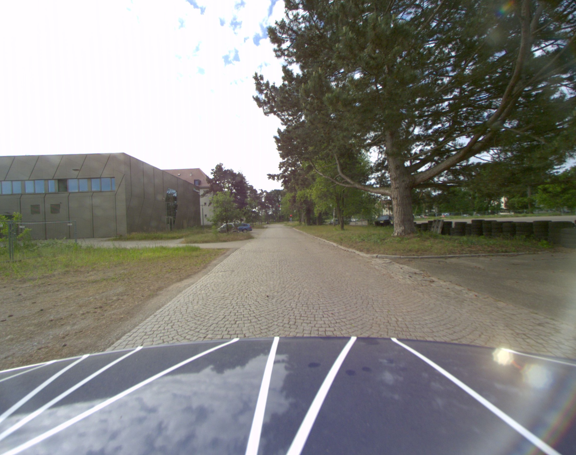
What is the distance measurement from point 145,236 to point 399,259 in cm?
2348

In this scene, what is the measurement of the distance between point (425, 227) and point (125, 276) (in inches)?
798

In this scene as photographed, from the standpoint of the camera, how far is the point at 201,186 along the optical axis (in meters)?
63.9

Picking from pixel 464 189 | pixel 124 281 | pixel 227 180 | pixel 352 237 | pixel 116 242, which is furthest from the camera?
pixel 227 180

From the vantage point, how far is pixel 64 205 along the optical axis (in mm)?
25279

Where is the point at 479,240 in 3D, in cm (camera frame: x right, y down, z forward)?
(1022, 67, 1272)

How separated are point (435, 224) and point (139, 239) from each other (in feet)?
86.2

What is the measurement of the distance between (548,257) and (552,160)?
5.78m

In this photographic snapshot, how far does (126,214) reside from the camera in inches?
1015

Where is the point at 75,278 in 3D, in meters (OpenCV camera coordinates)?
(-7.04, 1.69, 7.22)

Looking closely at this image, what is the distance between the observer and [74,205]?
25.4 meters

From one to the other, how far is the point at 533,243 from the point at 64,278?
64.0ft

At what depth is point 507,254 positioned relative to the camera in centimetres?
871

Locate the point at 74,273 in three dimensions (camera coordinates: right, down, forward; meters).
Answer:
(-7.55, 1.63, 7.72)

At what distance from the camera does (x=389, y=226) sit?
72.9 feet

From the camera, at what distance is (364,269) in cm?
777

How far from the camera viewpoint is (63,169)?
25.1 m

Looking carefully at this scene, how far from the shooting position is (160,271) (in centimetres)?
821

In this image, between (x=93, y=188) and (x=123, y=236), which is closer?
(x=123, y=236)

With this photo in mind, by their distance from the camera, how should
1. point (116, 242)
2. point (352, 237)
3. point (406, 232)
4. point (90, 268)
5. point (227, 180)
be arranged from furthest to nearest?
point (227, 180)
point (116, 242)
point (352, 237)
point (406, 232)
point (90, 268)

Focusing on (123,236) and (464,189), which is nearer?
(464,189)

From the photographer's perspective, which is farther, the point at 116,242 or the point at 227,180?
the point at 227,180

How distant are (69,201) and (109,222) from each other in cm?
527
